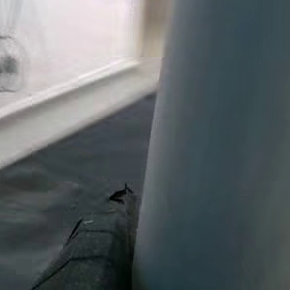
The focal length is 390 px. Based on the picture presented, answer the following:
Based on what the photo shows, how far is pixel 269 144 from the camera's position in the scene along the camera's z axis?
54mm

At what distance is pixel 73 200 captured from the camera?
1.137ft

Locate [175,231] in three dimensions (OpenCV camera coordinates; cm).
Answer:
(0.5, 1.3, 6.0)

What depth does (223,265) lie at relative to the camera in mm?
60

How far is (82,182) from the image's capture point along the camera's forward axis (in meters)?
0.369

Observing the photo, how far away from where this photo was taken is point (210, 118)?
0.183ft

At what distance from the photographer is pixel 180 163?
58mm

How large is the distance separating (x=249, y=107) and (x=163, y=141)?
0.59 inches

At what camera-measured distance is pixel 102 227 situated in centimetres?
7.8

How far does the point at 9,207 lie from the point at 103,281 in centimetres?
28.5

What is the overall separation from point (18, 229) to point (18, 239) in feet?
0.038

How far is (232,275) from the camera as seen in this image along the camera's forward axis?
60mm

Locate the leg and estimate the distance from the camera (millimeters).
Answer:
(269, 127), 53 millimeters

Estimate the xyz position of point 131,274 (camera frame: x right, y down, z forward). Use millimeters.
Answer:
(-3, 25, 75)

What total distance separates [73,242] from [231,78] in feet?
0.143
